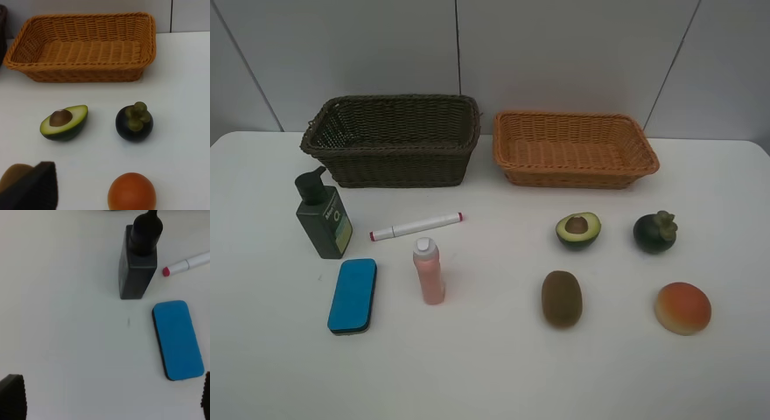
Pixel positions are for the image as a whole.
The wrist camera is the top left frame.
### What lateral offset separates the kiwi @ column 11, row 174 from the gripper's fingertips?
17.7cm to the left, more or less.

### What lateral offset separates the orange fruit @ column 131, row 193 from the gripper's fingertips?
1.1cm to the left, more or less.

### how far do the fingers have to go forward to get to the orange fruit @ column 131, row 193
16.6cm ahead.

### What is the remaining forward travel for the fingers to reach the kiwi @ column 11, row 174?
20.7cm.

